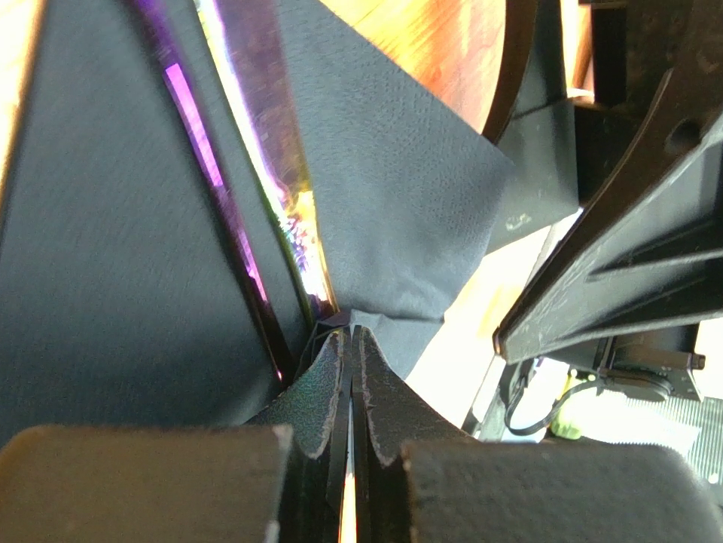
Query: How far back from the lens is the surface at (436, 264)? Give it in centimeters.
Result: 19.3 cm
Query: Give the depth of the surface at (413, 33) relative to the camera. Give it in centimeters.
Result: 16.2 cm
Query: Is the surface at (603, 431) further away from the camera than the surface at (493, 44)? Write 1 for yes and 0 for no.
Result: 1
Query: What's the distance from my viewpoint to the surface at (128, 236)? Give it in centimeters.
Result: 8.6 cm
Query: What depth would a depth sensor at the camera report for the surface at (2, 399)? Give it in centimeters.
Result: 7.5 cm
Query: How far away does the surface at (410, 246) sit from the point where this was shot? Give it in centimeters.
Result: 17.8 cm
